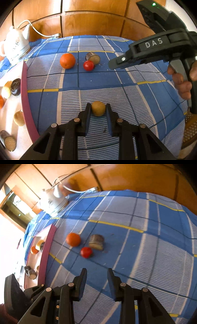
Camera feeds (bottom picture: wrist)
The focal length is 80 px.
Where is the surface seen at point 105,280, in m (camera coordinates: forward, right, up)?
(0.143, 0.017, -0.063)

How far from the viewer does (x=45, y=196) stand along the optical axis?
0.261 meters

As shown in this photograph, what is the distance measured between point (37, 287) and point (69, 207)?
385 mm

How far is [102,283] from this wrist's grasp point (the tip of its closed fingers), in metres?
0.035

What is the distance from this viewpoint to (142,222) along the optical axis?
161 millimetres

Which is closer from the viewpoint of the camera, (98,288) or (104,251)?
(98,288)

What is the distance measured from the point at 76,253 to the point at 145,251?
0.551 ft

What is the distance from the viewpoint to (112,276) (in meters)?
0.098

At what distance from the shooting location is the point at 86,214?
0.812 feet

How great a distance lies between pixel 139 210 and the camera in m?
0.178

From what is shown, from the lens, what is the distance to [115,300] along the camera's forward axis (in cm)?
6.5

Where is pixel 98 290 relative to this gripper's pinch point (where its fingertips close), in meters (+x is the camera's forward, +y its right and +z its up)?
(0.010, 0.003, -0.045)

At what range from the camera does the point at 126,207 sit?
199 mm

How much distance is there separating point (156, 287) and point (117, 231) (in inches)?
6.12

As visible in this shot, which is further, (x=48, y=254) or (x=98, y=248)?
(x=48, y=254)

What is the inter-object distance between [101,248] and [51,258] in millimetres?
176

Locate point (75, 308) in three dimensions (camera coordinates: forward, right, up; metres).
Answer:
(0.133, -0.049, -0.136)

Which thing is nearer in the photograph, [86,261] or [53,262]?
[86,261]

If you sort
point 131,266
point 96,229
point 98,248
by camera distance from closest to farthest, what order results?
point 131,266
point 98,248
point 96,229

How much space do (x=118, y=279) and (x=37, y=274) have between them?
0.308m

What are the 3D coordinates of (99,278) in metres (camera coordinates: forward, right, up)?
(0.150, 0.006, -0.059)

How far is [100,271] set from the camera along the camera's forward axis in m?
0.155

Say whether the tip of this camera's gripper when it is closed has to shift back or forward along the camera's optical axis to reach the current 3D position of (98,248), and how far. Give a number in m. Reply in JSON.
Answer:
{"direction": "forward", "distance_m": 0.040}

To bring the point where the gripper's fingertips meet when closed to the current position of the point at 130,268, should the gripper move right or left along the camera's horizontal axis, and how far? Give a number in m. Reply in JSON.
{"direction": "right", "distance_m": 0.064}

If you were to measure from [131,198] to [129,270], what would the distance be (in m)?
0.252

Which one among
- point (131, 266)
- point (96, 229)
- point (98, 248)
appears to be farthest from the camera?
point (96, 229)

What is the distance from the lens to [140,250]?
14.0 cm
